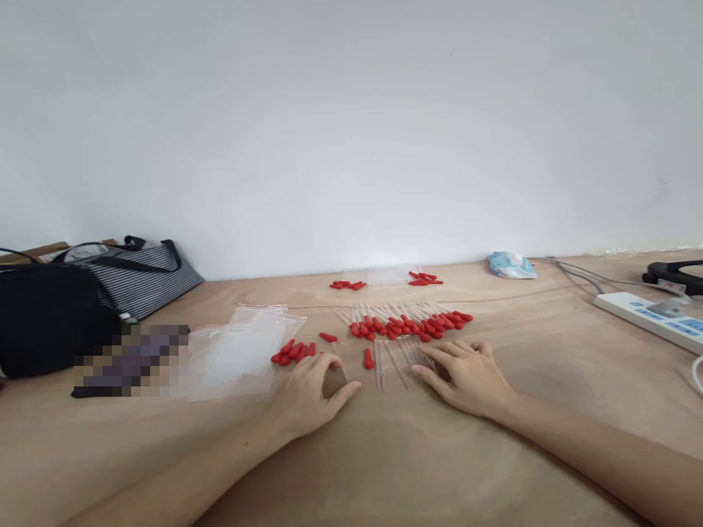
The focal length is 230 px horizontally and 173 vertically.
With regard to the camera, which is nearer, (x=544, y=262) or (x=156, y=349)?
(x=156, y=349)

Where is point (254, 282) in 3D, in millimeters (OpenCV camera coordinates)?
(-270, 73, 672)

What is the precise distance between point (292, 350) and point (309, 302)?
0.18m

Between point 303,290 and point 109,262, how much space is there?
1.261 ft

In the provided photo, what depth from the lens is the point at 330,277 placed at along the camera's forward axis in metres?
0.67

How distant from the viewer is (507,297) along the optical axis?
1.581 ft

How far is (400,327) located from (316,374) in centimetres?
16.8

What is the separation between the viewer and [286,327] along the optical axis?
17.32 inches

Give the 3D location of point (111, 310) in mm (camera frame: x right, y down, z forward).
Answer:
(-480, 126, 506)

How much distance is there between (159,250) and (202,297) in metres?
0.18

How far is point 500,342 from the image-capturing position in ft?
1.18

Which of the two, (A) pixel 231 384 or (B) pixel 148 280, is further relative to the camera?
(B) pixel 148 280

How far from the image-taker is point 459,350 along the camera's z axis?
297 millimetres

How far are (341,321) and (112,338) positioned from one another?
0.47 meters

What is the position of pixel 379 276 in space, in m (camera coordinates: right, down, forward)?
(0.080, 0.050, 0.629)

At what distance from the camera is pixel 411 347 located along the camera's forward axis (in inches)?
14.28

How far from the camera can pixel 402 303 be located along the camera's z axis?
48.9cm

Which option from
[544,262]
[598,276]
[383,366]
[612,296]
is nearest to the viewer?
[383,366]

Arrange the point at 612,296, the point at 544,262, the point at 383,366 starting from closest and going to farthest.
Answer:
the point at 383,366, the point at 612,296, the point at 544,262

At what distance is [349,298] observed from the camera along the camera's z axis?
538 millimetres

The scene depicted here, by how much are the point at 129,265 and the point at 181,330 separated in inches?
8.55

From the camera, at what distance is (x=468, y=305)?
0.47m

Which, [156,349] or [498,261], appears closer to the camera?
[156,349]
